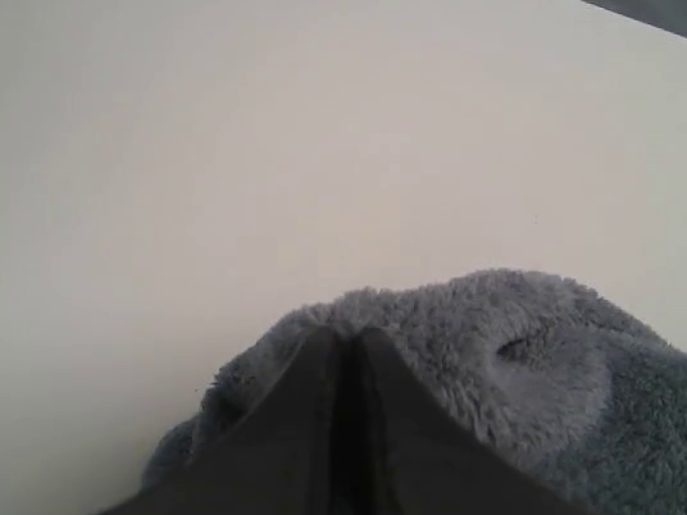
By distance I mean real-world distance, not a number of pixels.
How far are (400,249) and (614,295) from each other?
108 mm

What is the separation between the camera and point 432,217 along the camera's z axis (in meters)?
0.35

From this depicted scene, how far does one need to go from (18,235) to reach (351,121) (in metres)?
0.22

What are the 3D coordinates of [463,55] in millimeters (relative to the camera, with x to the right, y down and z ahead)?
(86, -145, 450)

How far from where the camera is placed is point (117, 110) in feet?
1.45

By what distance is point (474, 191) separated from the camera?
365 millimetres

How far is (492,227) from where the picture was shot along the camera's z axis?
1.138 ft

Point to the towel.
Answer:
(544, 359)

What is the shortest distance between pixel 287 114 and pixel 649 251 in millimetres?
235

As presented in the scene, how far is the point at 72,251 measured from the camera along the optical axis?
0.36 meters

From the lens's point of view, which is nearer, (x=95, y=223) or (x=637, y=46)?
(x=95, y=223)

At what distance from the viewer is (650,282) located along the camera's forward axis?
318 millimetres

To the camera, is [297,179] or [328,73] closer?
[297,179]

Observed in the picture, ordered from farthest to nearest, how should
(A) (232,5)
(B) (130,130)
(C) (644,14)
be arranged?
1. (C) (644,14)
2. (A) (232,5)
3. (B) (130,130)

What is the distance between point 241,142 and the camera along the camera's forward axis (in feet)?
1.34

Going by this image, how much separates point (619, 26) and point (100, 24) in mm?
408

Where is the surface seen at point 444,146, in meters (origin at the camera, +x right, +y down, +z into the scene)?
(0.063, -0.069, 0.391)

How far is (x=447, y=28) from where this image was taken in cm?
47.4
